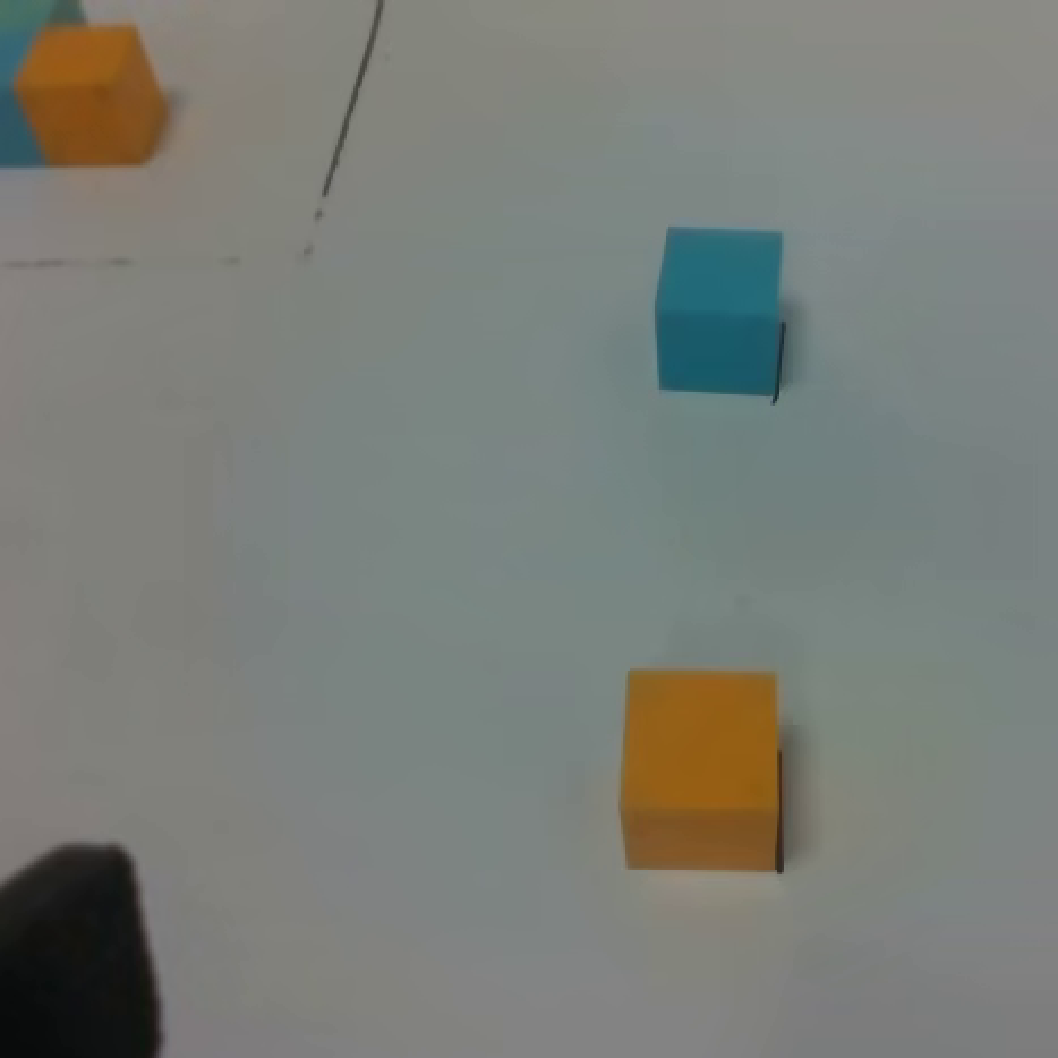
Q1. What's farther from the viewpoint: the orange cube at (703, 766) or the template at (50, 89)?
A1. The template.

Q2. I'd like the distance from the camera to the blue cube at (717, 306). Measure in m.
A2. 0.464 meters.

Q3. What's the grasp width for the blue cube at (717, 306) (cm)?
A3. 4.2 centimeters.

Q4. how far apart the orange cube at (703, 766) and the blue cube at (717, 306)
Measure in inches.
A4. 6.8 inches.

